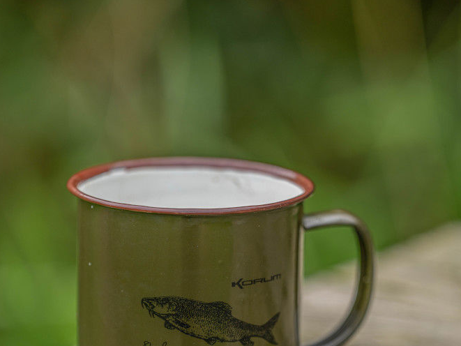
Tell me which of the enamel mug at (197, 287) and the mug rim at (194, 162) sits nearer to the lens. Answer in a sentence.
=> Comparing the enamel mug at (197, 287) with the mug rim at (194, 162), the nearer to the camera is the enamel mug.
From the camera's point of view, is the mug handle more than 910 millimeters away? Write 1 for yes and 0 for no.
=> 0
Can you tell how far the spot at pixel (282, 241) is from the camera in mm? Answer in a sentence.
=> Relative to the camera, the spot at pixel (282, 241) sits at a depth of 414 millimeters.
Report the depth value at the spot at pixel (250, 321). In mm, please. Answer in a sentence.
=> The image puts the spot at pixel (250, 321) at a depth of 409 millimeters.
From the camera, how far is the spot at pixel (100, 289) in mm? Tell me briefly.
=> The depth of the spot at pixel (100, 289) is 417 millimeters.
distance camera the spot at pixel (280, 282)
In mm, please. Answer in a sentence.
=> The distance between the lens and the spot at pixel (280, 282) is 417 millimeters.
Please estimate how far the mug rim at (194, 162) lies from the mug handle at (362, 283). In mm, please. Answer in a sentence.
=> A string stretched from the mug rim at (194, 162) to the mug handle at (362, 283) would measure 81 millimeters.
